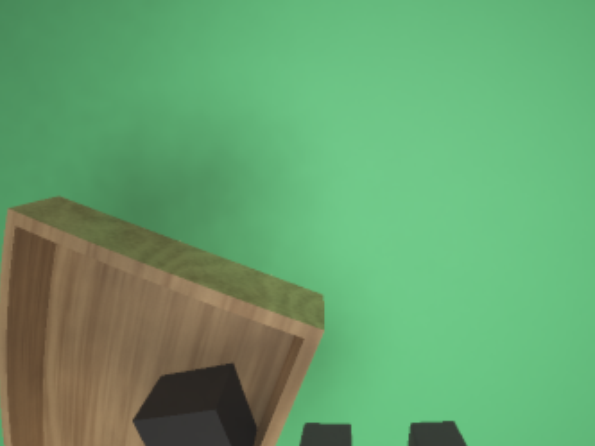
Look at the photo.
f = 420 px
[INFO] the spot at <165, 2> camera depth (inches): 6.9
[INFO] the spot at <103, 163> camera depth (inches): 7.4
[INFO] the cube @ <198, 427> camera depth (inches): 6.2
[INFO] the tray @ <108, 364> camera depth (inches): 7.9
[INFO] the spot at <251, 151> camera depth (inches): 7.2
[INFO] the spot at <94, 384> camera depth (inches): 8.1
[INFO] depth to the spot at <51, 9> (inches): 6.9
[INFO] the spot at <284, 267> depth (inches): 7.5
